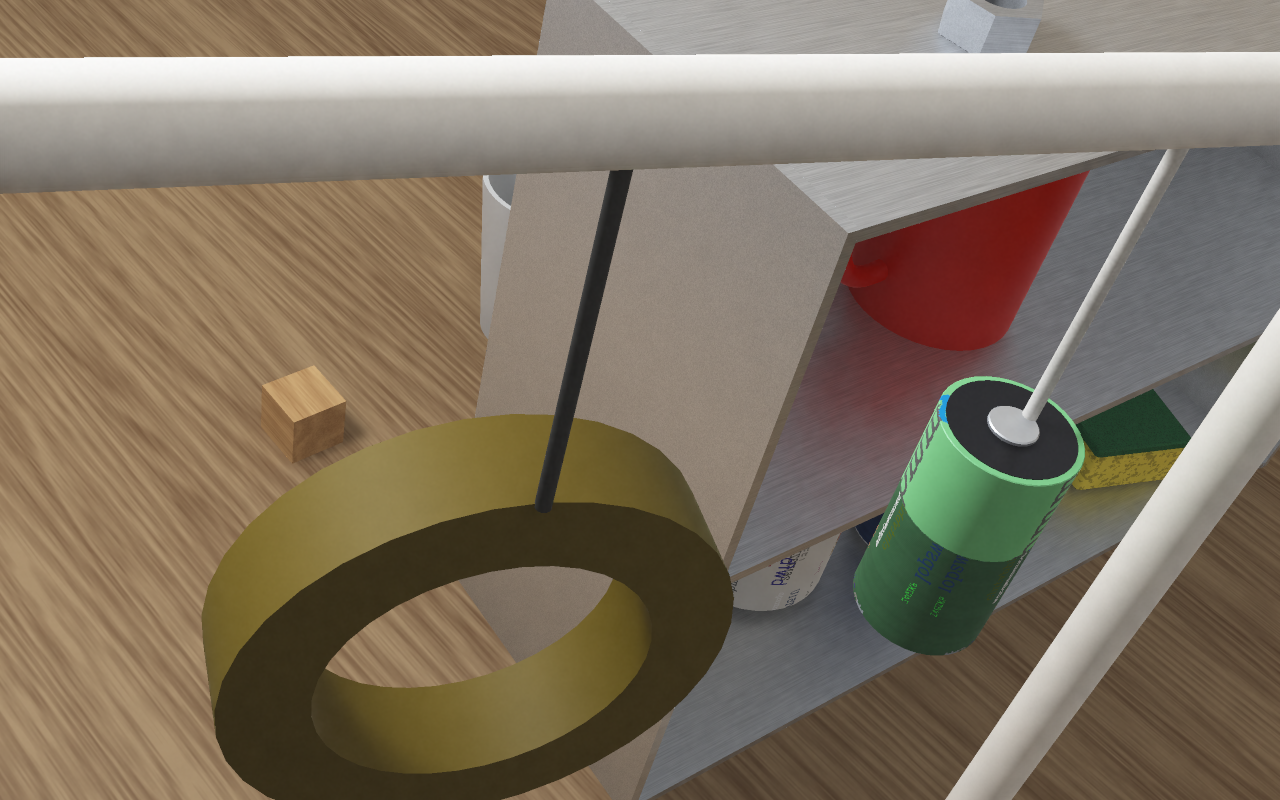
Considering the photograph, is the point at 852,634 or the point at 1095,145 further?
the point at 852,634

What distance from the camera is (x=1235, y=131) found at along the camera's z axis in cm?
24.4

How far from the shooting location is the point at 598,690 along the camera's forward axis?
1.094 ft

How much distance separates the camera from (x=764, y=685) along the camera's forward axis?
687 millimetres

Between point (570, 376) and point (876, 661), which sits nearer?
point (570, 376)

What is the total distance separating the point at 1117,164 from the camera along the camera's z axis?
79.5cm

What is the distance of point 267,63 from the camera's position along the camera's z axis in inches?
7.17

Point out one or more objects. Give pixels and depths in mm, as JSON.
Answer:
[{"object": "battery", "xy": [965, 514], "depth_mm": 298}]

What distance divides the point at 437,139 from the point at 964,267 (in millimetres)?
451

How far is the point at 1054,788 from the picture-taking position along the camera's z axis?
68.4 cm

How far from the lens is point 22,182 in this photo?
0.567ft

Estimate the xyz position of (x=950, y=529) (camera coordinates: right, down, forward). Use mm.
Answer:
(67, 28, 302)

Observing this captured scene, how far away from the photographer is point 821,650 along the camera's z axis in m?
0.709

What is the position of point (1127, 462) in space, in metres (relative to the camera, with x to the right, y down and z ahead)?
(0.290, 0.037, 0.828)

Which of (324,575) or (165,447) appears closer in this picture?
(324,575)

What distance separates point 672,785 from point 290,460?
26.4 centimetres

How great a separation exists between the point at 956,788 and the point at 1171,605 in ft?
1.275

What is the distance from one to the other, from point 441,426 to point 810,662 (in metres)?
0.461
